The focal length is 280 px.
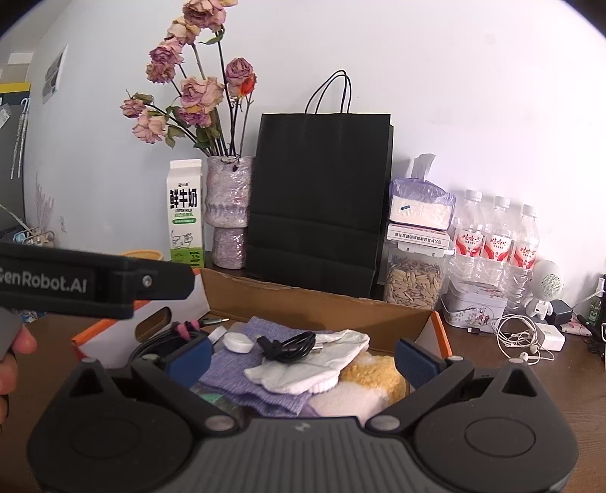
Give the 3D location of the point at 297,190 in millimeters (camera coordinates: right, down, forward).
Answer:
(-12, -150, 493)

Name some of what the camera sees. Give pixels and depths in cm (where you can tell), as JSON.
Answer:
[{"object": "white cloth", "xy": [311, 364], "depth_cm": 22.1}, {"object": "small black cable coil", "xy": [292, 347]}, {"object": "white round cap", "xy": [237, 343], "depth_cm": 24.9}, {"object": "purple cloth", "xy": [242, 364], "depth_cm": 22.8}]

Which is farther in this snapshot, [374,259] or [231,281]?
[374,259]

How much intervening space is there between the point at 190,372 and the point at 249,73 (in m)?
0.471

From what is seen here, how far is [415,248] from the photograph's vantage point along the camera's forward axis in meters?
0.416

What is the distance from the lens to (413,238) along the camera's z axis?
394 millimetres

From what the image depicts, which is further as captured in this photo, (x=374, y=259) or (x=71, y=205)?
(x=71, y=205)

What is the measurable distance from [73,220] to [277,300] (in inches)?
53.59

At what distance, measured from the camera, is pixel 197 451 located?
4.5 cm

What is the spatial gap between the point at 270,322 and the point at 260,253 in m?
0.265

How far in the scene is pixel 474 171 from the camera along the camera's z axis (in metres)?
0.449

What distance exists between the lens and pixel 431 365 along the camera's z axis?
0.094 metres

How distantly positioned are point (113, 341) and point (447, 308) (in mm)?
488

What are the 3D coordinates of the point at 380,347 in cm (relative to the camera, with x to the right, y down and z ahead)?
(9.9, 9.7, 35.0)

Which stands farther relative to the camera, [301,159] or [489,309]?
[301,159]

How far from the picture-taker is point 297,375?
0.208 meters

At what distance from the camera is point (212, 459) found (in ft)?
0.142

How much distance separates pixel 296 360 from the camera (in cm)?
23.0
